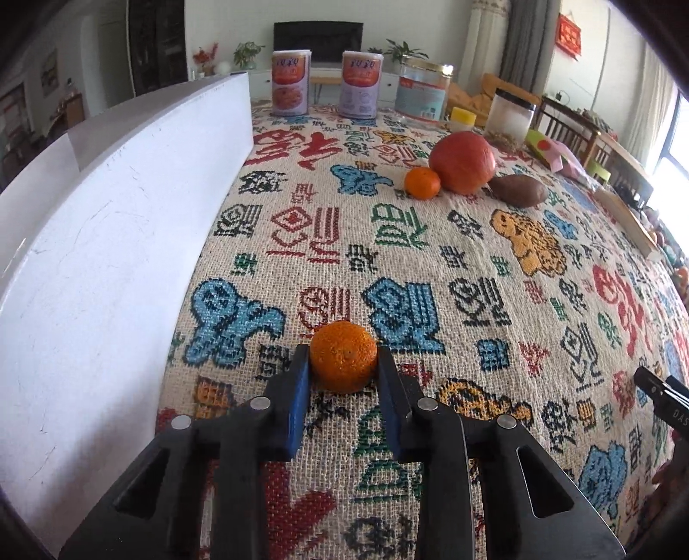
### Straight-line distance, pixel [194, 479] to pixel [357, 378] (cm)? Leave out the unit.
7.5

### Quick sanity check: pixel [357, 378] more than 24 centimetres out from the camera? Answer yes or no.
No

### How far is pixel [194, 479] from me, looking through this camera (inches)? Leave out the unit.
2.0

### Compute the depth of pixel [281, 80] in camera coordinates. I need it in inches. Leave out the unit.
12.7

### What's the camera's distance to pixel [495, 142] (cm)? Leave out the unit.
38.6

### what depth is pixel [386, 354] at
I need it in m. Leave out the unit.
0.110

